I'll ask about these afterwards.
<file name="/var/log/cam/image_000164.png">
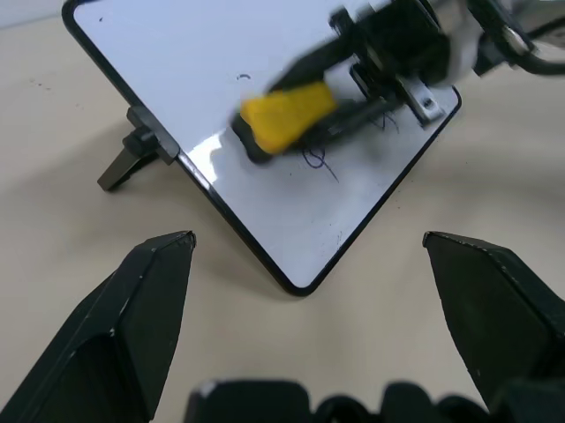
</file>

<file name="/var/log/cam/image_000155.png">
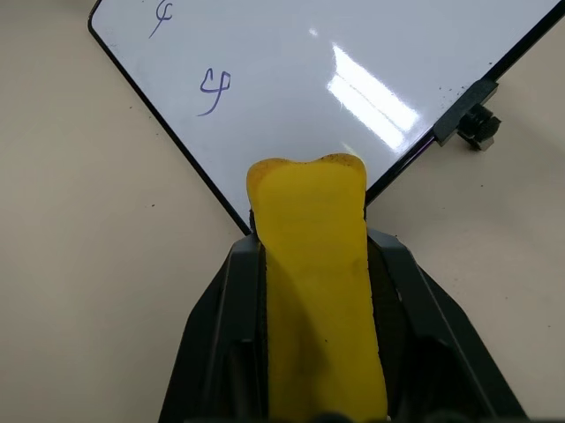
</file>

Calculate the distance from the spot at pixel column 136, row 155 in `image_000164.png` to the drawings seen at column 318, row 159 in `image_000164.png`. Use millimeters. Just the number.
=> 97
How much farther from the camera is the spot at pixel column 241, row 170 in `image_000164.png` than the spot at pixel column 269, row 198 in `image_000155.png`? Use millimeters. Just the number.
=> 86
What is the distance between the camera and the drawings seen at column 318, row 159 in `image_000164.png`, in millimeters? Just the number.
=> 199
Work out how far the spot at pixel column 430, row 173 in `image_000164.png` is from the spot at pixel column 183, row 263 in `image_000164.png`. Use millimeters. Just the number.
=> 201
